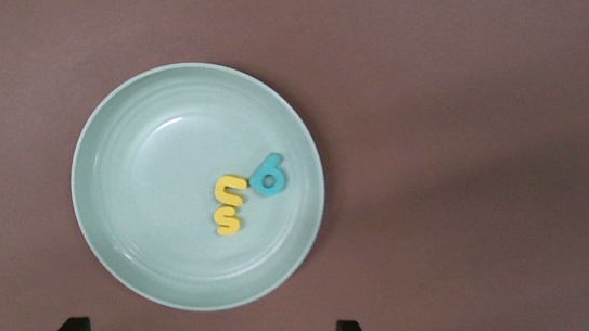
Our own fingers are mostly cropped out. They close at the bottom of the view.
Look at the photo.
Which side would I find the green plate at (112,229) on relative to my fingers, left or right? Tell me briefly.
My answer: left.
Determine if the end effector, advanced 20 inches along its pointing direction, would still be short of the green plate at (112,229). True or false?
False.
